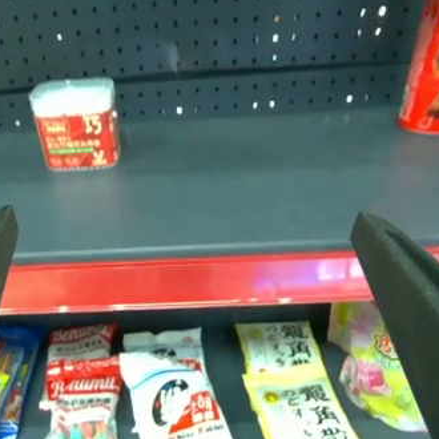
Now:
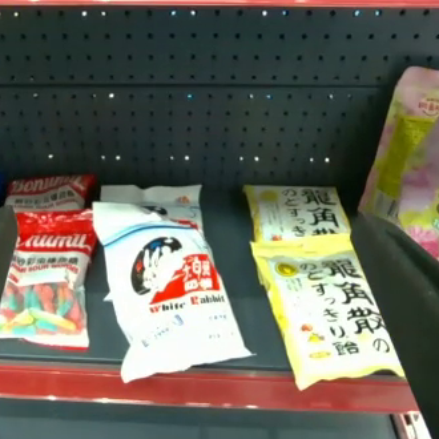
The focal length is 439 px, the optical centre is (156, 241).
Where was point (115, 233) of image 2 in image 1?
[137, 378]
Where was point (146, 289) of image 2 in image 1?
[164, 422]
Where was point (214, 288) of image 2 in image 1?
[216, 418]
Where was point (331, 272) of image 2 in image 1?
[306, 397]
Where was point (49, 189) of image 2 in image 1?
[83, 338]
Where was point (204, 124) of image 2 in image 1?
hidden
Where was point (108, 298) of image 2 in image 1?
[135, 430]
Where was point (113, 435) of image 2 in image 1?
out of view
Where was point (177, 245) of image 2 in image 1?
[185, 385]
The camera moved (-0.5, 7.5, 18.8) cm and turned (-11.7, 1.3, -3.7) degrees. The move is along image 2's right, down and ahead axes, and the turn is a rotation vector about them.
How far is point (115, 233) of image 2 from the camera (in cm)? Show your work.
Match in image 1: (137, 378)
Lens distortion: small
With the camera's turn undone = (137, 378) rotated by (11.7, -1.3, 3.7) degrees = (122, 283)
Shift in y = 283 − 233 = 50 px
Pixels from centre = 283 − 241 = 42 px
Depth = (focal length × move down − pixels from centre × move ahead) / shift = (439 × 7.5 − 42 × 18.8) / 50 = (3292.5 − 789.6) / 50 = 2502.9 / 50 = 50.1 cm
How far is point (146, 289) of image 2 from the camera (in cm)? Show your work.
Match in image 1: (164, 422)
Lens distortion: small
With the camera's turn undone = (164, 422) rotated by (11.7, -1.3, 3.7) degrees = (146, 324)
Shift in y = 324 − 289 = 35 px
Pixels from centre = 324 − 241 = 83 px
Depth = (focal length × move down − pixels from centre × move ahead) / shift = (439 × 7.5 − 83 × 18.8) / 35 = (3292.5 − 1560.4) / 35 = 1732.1 / 35 = 49.5 cm
